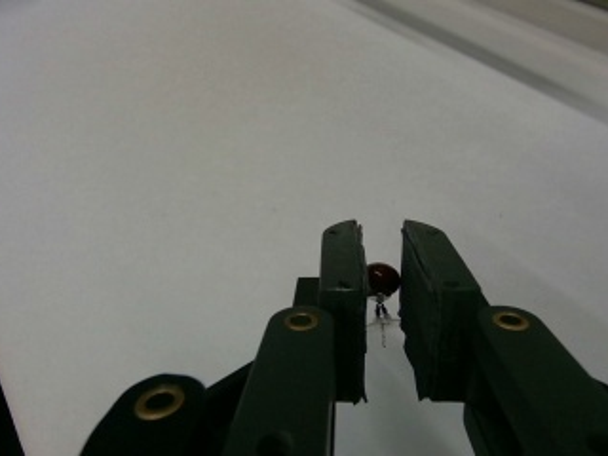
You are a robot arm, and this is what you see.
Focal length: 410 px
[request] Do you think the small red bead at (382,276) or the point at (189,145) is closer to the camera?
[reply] small red bead at (382,276)
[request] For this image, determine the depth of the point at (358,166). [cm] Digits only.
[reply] 16.9
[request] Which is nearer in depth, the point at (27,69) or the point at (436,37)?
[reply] point at (436,37)
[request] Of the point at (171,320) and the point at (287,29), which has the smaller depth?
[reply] point at (171,320)
